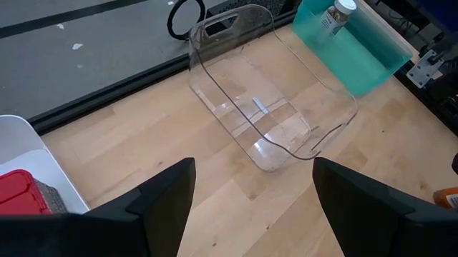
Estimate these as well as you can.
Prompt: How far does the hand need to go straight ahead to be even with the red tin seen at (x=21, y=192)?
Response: 85 mm.

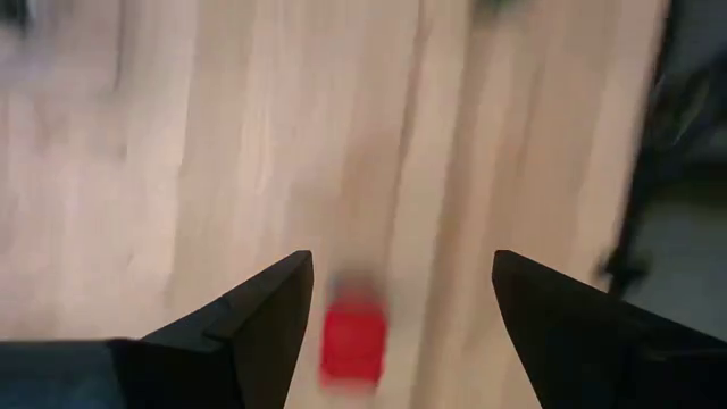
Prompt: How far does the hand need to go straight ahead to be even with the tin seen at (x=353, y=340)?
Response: 122 mm.

